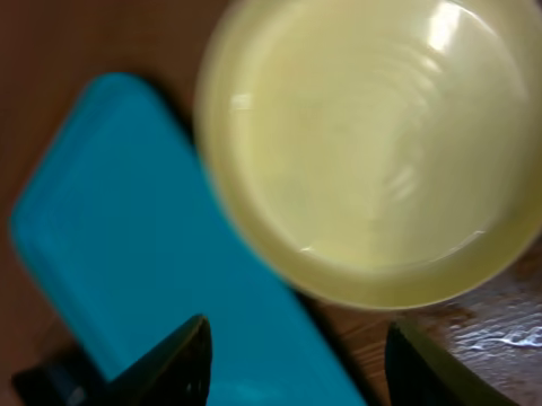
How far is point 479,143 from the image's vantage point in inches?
7.06

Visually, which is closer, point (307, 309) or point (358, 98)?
point (358, 98)

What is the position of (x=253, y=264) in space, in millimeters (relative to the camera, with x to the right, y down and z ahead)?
(-13, 47, 283)

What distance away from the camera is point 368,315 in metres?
0.246

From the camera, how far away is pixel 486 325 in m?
0.206

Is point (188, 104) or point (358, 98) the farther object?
point (188, 104)

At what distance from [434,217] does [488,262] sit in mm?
36

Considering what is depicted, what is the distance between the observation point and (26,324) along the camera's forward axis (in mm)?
523

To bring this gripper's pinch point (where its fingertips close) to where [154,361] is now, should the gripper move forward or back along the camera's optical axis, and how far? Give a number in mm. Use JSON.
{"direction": "back", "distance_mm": 25}

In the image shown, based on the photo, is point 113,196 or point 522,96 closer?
point 522,96

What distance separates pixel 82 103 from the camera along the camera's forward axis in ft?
1.035

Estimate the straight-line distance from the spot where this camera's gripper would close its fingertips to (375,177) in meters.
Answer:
0.138

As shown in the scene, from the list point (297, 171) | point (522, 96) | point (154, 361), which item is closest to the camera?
point (154, 361)

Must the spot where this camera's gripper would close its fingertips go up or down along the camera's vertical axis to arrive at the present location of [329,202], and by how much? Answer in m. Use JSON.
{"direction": "up", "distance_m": 0.035}

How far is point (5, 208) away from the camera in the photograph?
45.7cm

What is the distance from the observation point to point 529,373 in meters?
0.201

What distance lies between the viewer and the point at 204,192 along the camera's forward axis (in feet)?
0.939

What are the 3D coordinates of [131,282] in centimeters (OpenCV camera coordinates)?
(-13.6, 7.8, 37.0)

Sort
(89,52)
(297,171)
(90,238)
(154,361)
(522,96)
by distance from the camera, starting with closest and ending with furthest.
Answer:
(154,361)
(522,96)
(297,171)
(89,52)
(90,238)

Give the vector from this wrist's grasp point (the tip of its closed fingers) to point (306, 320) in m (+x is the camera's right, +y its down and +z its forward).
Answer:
(0.020, 0.054, 0.179)

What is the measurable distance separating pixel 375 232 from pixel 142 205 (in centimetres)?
20.5

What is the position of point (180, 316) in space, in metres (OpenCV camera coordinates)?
(-0.084, 0.106, 0.348)

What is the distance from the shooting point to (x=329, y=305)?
0.260m

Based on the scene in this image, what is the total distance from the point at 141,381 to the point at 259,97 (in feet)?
0.614

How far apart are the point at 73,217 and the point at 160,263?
117 millimetres

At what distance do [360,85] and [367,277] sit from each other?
11.5cm

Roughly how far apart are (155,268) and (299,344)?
0.151 metres
